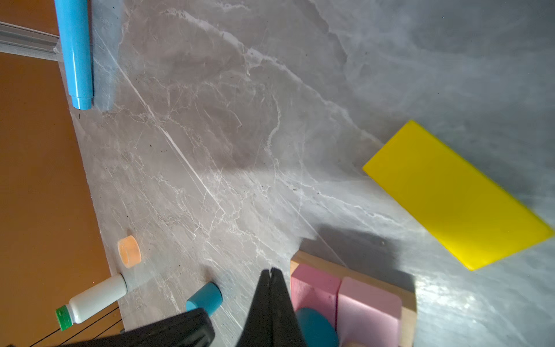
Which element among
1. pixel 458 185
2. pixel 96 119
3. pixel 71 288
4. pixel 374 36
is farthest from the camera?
pixel 71 288

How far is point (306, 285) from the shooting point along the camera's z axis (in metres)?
0.118

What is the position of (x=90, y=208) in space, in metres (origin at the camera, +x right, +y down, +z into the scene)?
(-0.460, 0.096, 0.495)

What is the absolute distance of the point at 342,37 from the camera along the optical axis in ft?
0.365

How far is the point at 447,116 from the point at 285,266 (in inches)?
5.67

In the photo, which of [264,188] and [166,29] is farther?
[166,29]

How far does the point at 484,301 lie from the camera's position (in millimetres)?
96

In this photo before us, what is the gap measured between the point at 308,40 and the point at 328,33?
1.2 centimetres

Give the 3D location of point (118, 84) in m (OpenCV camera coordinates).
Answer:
(-0.226, -0.117, 0.287)

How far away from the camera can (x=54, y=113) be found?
1.497 ft

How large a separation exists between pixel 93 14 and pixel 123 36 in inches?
4.01

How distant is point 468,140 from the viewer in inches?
3.53

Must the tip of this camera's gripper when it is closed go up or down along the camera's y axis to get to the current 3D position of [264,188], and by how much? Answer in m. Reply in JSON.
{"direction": "up", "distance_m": 0.034}

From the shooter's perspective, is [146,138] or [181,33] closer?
[181,33]

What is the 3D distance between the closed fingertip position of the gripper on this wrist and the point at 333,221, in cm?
6.1

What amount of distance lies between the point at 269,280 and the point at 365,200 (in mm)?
74

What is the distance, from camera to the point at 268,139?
0.501 feet

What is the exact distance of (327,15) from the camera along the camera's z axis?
114mm

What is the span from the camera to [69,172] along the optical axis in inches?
18.46

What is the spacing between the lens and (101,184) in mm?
422

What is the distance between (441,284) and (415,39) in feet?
0.393

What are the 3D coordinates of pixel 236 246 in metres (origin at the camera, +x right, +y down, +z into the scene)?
(-0.035, 0.074, 0.197)

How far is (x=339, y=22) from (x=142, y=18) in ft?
0.762

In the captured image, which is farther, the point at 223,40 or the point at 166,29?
the point at 166,29

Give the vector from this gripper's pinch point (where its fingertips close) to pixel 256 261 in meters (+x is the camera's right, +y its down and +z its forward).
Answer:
(-0.013, 0.032, 0.089)

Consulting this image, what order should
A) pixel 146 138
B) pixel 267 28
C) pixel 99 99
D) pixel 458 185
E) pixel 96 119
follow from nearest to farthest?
pixel 458 185, pixel 267 28, pixel 146 138, pixel 99 99, pixel 96 119

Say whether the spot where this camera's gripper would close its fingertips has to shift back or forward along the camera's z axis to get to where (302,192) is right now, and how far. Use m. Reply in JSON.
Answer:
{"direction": "forward", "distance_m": 0.049}
